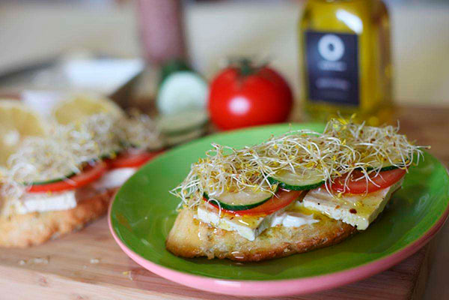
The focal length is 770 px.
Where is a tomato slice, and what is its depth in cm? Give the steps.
Location: (269, 204)
Edge pixels: (212, 205), (301, 192)
Apparent span = sqrt((301 - 212)^2 + (205 - 192)^2) = 90 px
Physical span: about 4.6 cm
Depth = focal length * physical span / apparent span = 770 * 4.6 / 90 = 39.4 cm
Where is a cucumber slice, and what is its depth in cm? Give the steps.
Location: (242, 199)
Edge pixels: (204, 197), (272, 196)
Apparent span = sqrt((272 - 204)^2 + (197 - 196)^2) = 68 px
Physical span: about 3.4 cm
Depth = focal length * physical span / apparent span = 770 * 3.4 / 68 = 38.5 cm
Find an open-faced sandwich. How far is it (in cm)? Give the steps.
Location: (289, 192)
Edge pixels: (170, 230), (420, 151)
Apparent span = sqrt((420 - 170)^2 + (230 - 151)^2) = 262 px
Physical span: about 13.5 cm
Depth = focal length * physical span / apparent span = 770 * 13.5 / 262 = 39.7 cm
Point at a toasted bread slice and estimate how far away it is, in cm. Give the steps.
Location: (257, 249)
Edge pixels: (165, 243), (355, 229)
Apparent span = sqrt((355 - 165)^2 + (243 - 229)^2) = 191 px
Physical span: about 9.8 cm
Depth = focal length * physical span / apparent span = 770 * 9.8 / 191 = 39.5 cm
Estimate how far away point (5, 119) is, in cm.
55.7
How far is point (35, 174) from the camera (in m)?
0.470
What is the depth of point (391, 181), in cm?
40.1
